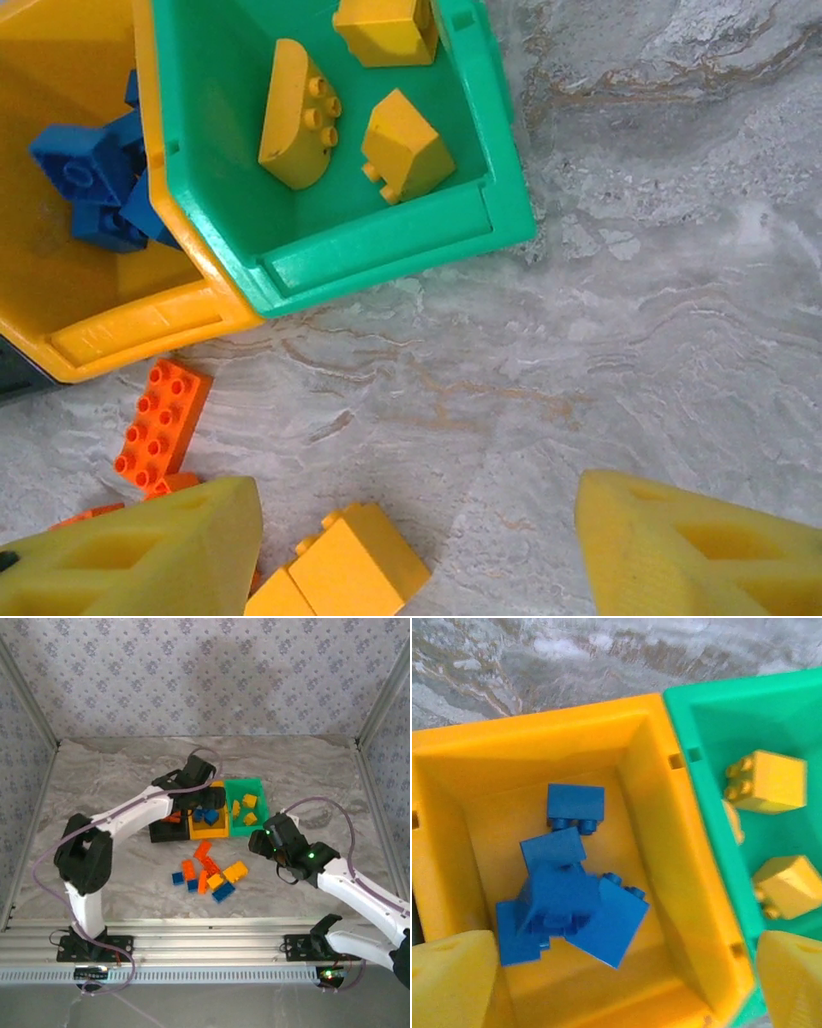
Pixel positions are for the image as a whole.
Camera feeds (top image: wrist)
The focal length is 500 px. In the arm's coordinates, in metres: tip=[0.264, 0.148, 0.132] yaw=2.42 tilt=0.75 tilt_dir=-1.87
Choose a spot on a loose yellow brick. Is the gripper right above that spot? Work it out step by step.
Loose yellow brick: pixel (342, 564)
Going straight down, the gripper lands at: (524, 457)
Error right in the image ≈ -0.065 m
Error up in the image ≈ -0.037 m
Image right, in the arm's axes = (cos(yaw), sin(yaw)) = (cos(2.42), sin(2.42)) = (-0.751, 0.661)
Image up, in the arm's axes = (-sin(yaw), cos(yaw)) = (-0.661, -0.751)
Move = error right * image right + error up * image up = -0.065 * (-0.751, 0.661) + (-0.037) * (-0.661, -0.751) = (0.073, -0.015) m
Target = tip + move = (0.264, 0.148) + (0.073, -0.015) = (0.337, 0.133) m
Length of the move = sqrt(0.073^2 + (-0.015)^2) = 0.075 m
Lined up (within 0.02 m)? 0.075 >= 0.02, so no
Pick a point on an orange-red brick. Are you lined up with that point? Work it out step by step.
Orange-red brick: pixel (161, 424)
Going straight down, the gripper lands at: (524, 457)
Error right in the image ≈ -0.174 m
Error up in the image ≈ 0.016 m
Image right, in the arm's axes = (cos(yaw), sin(yaw)) = (cos(2.42), sin(2.42)) = (-0.751, 0.661)
Image up, in the arm's axes = (-sin(yaw), cos(yaw)) = (-0.661, -0.751)
Move = error right * image right + error up * image up = -0.174 * (-0.751, 0.661) + 0.016 * (-0.661, -0.751) = (0.120, -0.127) m
Target = tip + move = (0.264, 0.148) + (0.120, -0.127) = (0.384, 0.021) m
Length of the move = sqrt(0.120^2 + (-0.127)^2) = 0.175 m
Lined up (within 0.02 m)? 0.175 >= 0.02, so no
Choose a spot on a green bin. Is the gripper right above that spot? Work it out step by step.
Green bin: pixel (385, 251)
Going straight down, the gripper lands at: (524, 457)
Error right in the image ≈ -0.040 m
Error up in the image ≈ 0.079 m
Image right, in the arm's axes = (cos(yaw), sin(yaw)) = (cos(2.42), sin(2.42)) = (-0.751, 0.661)
Image up, in the arm's axes = (-sin(yaw), cos(yaw)) = (-0.661, -0.751)
Move = error right * image right + error up * image up = -0.040 * (-0.751, 0.661) + 0.079 * (-0.661, -0.751) = (-0.022, -0.086) m
Target = tip + move = (0.264, 0.148) + (-0.022, -0.086) = (0.242, 0.062) m
Length of the move = sqrt((-0.022)^2 + (-0.086)^2) = 0.089 m
Lined up (within 0.02 m)? 0.089 >= 0.02, so no
